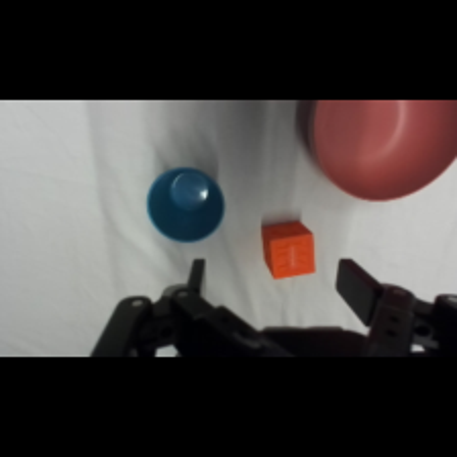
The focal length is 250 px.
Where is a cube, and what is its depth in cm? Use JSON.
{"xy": [288, 249], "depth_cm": 30.6}
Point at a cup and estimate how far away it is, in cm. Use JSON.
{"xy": [186, 205], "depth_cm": 32.6}
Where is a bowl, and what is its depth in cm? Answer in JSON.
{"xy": [372, 147], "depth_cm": 31.8}
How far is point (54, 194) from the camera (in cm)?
31.5
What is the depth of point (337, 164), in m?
0.315
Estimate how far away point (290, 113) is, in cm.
30.0
